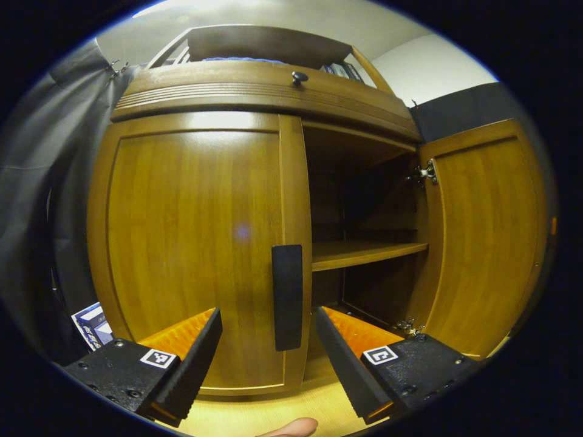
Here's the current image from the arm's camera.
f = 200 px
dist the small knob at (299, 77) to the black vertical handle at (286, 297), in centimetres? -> 32.8 cm.
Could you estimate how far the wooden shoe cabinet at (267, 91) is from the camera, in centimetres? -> 20.4 cm.
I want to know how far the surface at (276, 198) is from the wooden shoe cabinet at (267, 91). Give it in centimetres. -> 16.8 cm.
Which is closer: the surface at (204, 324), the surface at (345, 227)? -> The surface at (204, 324).
